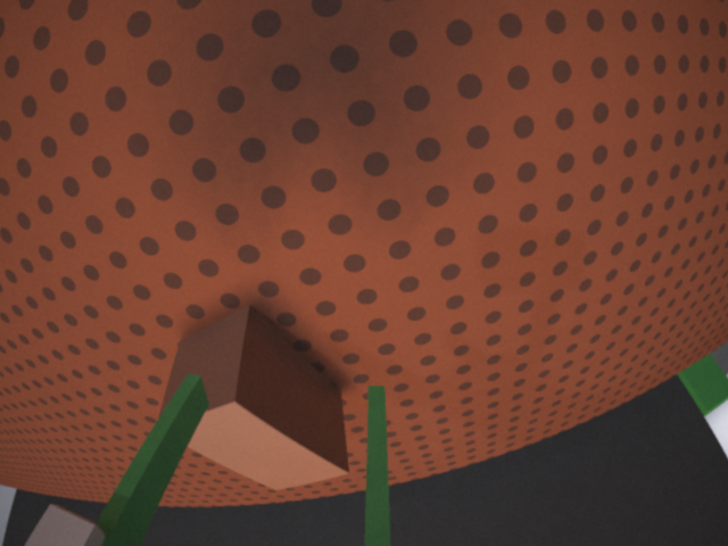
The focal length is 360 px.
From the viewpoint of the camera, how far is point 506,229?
174 mm

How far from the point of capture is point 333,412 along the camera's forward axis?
21.7 centimetres

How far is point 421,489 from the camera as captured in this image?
57.4 centimetres

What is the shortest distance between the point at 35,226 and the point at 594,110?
291mm

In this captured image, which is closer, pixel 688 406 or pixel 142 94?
pixel 142 94

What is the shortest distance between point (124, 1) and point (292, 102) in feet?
0.27

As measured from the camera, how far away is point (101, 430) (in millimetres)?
259

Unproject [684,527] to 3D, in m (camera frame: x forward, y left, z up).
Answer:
(0.331, -0.547, -0.434)

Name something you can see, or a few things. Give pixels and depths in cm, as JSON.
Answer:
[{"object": "block", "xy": [262, 404], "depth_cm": 15.3}]

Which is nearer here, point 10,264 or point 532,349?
point 10,264

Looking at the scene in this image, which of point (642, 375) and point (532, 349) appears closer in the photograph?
point (532, 349)

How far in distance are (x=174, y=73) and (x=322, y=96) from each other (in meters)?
0.06

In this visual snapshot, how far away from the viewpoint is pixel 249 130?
0.430ft

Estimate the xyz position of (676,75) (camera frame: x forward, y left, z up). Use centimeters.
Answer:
(12.3, -16.9, 10.7)

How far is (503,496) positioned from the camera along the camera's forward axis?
51.8cm

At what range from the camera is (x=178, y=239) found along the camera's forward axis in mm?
156

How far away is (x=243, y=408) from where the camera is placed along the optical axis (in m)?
0.14
